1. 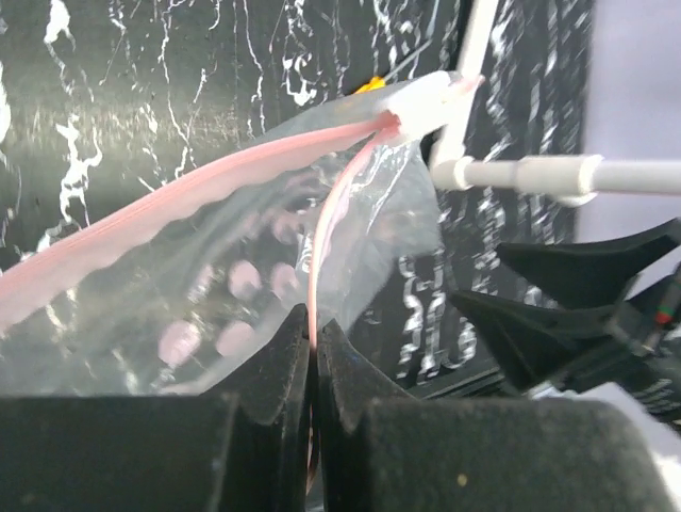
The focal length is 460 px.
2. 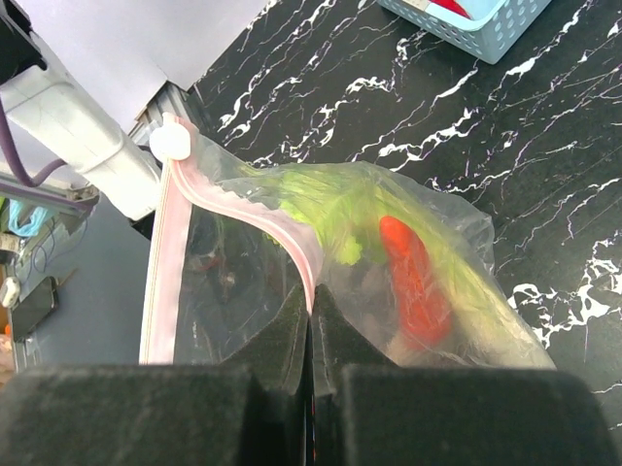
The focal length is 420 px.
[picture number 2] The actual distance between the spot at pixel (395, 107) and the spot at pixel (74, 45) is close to 48.9 cm.
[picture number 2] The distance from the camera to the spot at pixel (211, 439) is 3.0 cm.
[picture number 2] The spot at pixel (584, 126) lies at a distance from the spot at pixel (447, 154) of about 12.8 cm.
